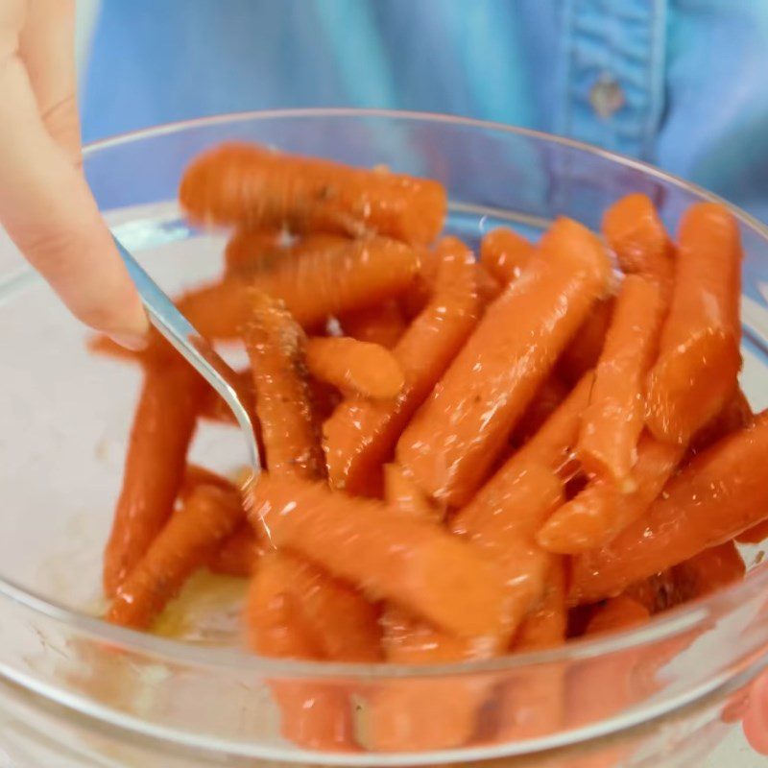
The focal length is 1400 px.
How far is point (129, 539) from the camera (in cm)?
38.8
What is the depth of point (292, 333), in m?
0.37
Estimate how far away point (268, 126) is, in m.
0.45
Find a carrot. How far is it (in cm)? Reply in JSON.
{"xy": [503, 367], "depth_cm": 34.2}
